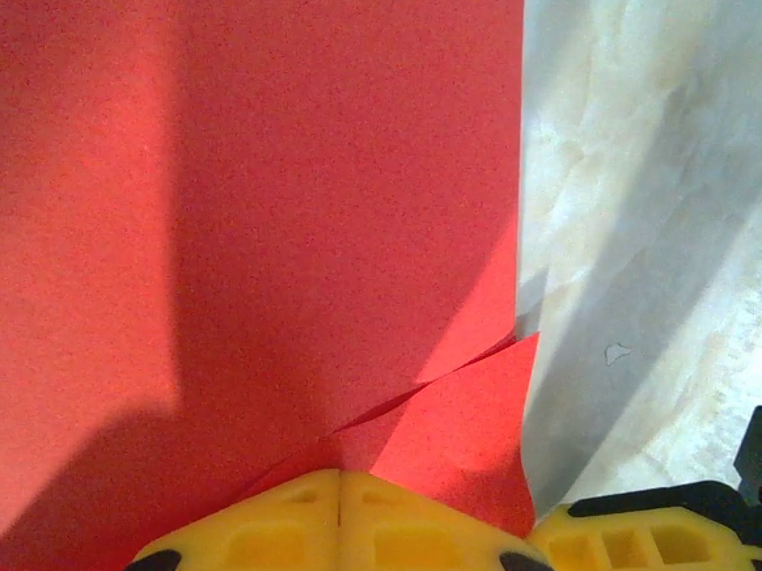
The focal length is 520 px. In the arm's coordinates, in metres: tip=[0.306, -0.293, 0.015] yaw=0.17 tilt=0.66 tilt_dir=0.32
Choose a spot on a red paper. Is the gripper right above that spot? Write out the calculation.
Red paper: pixel (219, 219)
Spot straight below the gripper: (335, 494)
Gap right in the picture ≈ -0.019 m
Gap up in the picture ≈ 0.053 m
Picture right, in the arm's axes = (cos(yaw), sin(yaw)) = (cos(0.17), sin(0.17)) = (0.986, 0.169)
Picture up, in the arm's axes = (-sin(yaw), cos(yaw)) = (-0.169, 0.986)
Move = gap right * picture right + gap up * picture up = -0.019 * (0.986, 0.169) + 0.053 * (-0.169, 0.986) = (-0.028, 0.049) m
New position = tip + move = (0.306, -0.293) + (-0.028, 0.049) = (0.278, -0.244) m
Distance to move = sqrt((-0.028)^2 + 0.049^2) = 0.056 m
Lined up (within 0.02 m)? 0.056 >= 0.02, so no
